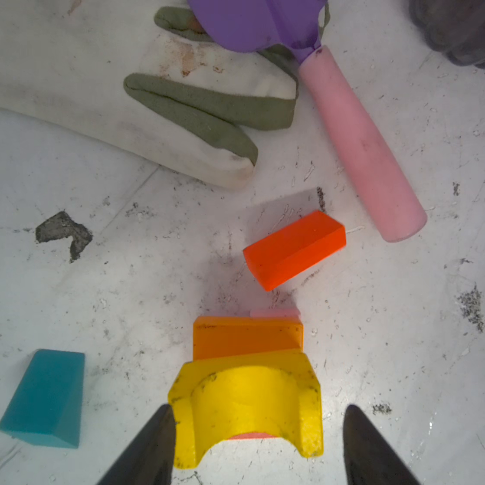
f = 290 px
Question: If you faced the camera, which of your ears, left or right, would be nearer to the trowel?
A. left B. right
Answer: A. left

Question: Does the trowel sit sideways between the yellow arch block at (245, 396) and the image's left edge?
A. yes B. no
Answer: B. no

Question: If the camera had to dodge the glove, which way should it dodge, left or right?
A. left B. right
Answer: B. right

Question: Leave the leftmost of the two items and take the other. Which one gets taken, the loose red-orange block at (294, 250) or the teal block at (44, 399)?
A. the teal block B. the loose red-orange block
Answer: B. the loose red-orange block

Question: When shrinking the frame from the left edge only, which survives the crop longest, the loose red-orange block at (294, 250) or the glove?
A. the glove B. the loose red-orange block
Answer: B. the loose red-orange block

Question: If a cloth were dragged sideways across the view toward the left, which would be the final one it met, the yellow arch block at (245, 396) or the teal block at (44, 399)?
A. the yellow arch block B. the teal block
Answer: B. the teal block

